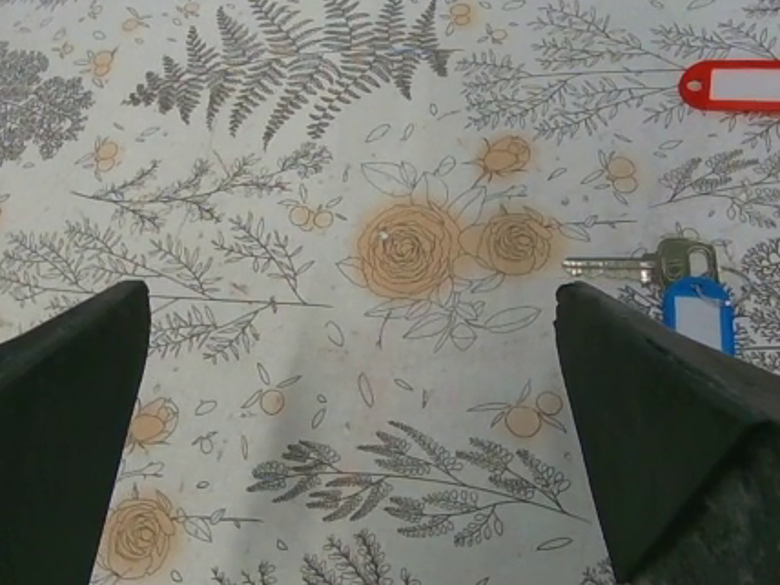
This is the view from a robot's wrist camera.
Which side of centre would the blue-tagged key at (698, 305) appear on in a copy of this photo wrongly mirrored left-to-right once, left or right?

left

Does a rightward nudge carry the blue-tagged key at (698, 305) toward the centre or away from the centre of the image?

away from the centre

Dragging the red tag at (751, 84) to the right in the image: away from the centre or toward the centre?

away from the centre

